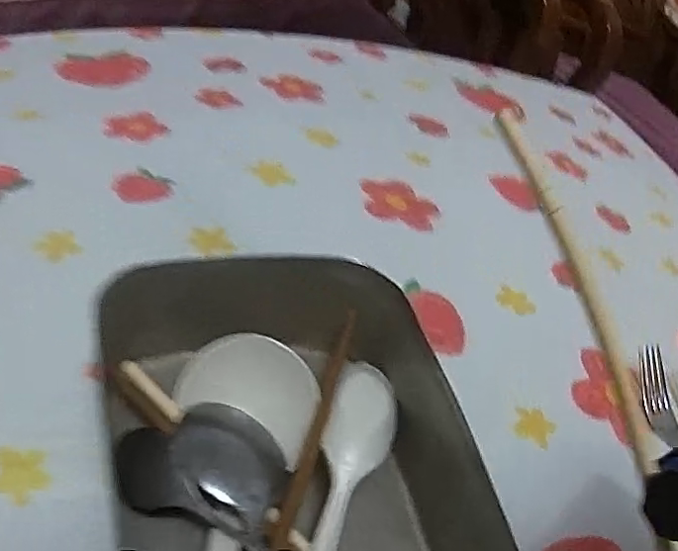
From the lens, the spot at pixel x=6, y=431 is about 0.211 m away.
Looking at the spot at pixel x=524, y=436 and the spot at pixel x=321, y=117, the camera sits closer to the spot at pixel x=524, y=436.
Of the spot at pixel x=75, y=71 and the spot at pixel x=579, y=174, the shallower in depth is the spot at pixel x=75, y=71.
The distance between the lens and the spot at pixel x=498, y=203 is 0.448 m.
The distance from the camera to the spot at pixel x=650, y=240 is 0.498 m.
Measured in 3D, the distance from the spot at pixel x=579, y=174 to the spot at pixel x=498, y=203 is 0.156 m.
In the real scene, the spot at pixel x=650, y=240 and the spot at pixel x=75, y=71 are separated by 0.512 m, point to point.
